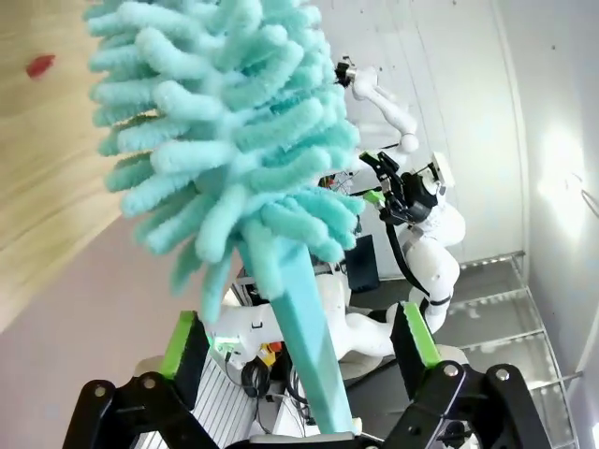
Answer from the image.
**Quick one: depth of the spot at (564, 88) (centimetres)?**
174 cm

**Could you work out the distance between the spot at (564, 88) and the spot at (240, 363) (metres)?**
2.62 m

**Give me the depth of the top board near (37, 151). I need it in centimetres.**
29 cm

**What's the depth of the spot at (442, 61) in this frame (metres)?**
2.71 m

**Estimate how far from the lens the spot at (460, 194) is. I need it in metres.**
3.38 m

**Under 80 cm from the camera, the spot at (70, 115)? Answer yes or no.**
yes

